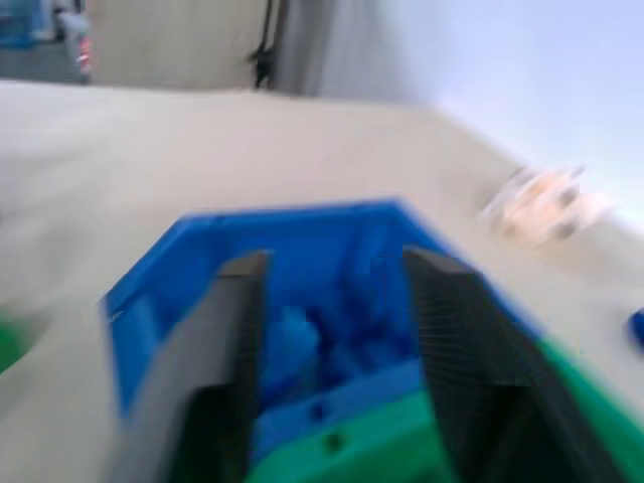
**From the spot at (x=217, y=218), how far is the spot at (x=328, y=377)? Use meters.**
That's roughly 0.112 m.

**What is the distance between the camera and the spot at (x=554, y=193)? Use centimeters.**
Roughly 43.2 cm from the viewpoint.

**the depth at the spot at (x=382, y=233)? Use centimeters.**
26.9 cm or so.

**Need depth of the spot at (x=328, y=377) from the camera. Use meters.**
0.233 m or so.

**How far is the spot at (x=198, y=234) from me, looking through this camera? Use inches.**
Depth: 7.6 in.

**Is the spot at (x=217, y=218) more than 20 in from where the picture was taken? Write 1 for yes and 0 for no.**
0

